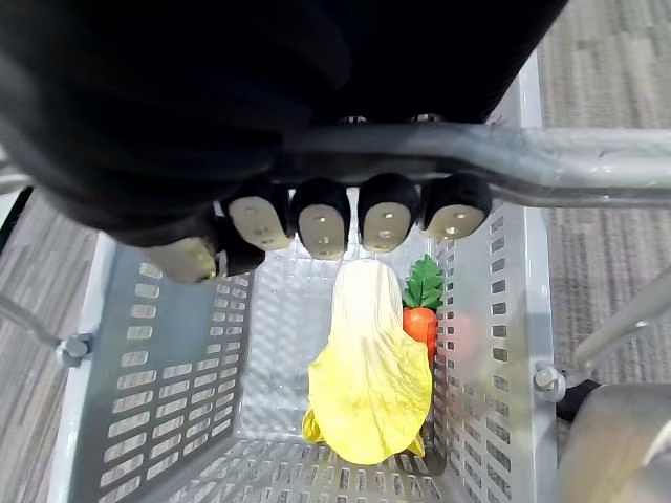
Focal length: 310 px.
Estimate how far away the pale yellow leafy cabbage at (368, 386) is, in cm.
30.4
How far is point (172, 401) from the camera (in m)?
0.251
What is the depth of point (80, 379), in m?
0.176
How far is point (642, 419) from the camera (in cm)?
9.9
